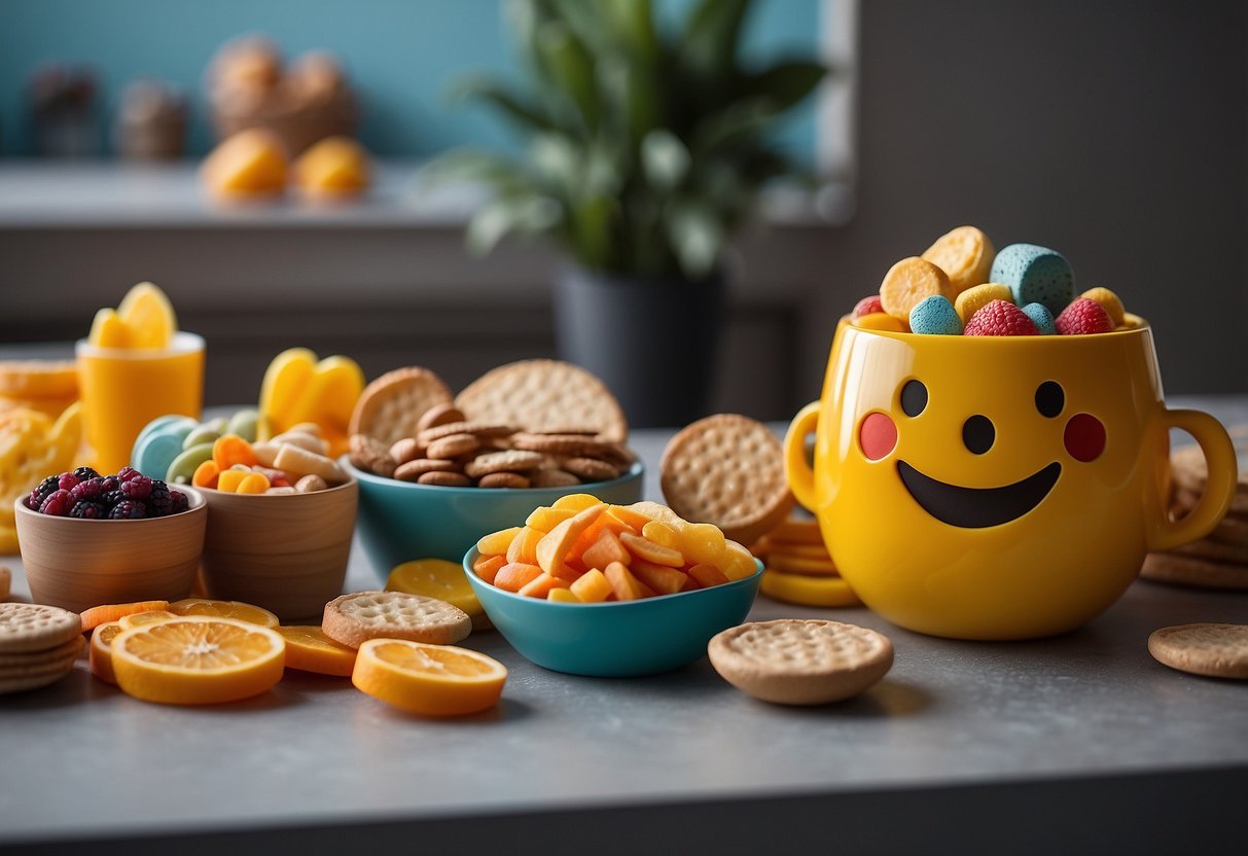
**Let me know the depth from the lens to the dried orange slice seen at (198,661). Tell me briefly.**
It's roughly 73.6 centimeters from the lens.

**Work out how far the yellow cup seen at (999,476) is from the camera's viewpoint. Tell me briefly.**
76.8 centimeters from the camera.

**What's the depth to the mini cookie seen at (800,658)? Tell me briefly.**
Its depth is about 73.2 centimeters.

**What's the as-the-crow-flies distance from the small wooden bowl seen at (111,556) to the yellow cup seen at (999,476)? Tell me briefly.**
It comes to 33.1 centimeters.

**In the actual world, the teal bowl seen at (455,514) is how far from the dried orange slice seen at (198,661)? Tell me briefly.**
Somewhere around 13.8 centimeters.

